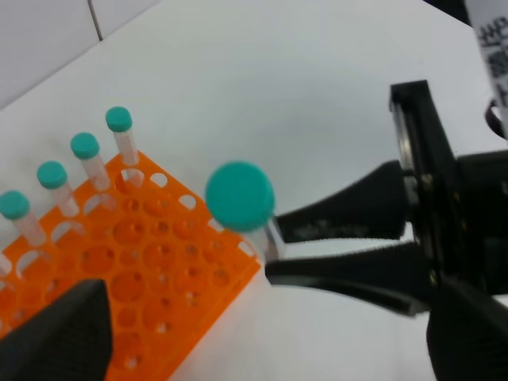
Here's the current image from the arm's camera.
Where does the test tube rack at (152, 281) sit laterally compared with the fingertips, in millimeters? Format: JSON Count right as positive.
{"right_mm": -84}
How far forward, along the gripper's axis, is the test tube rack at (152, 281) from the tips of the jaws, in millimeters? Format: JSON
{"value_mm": 214}
